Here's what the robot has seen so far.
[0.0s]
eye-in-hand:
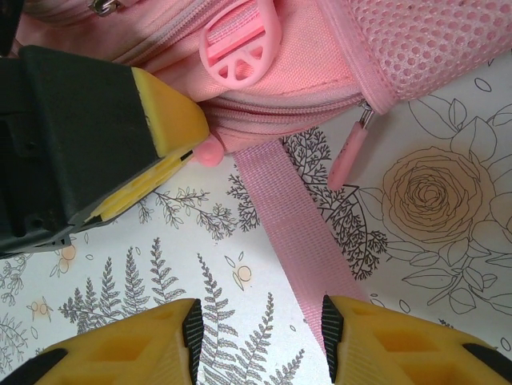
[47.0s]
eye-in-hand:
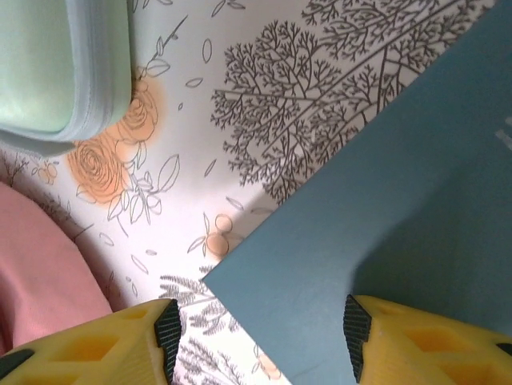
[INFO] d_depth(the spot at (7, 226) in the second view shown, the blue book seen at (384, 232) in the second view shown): 7.0 centimeters
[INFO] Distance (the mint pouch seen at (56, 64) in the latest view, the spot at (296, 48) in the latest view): 7.3 centimeters
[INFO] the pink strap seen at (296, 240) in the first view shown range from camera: 14.3 centimeters
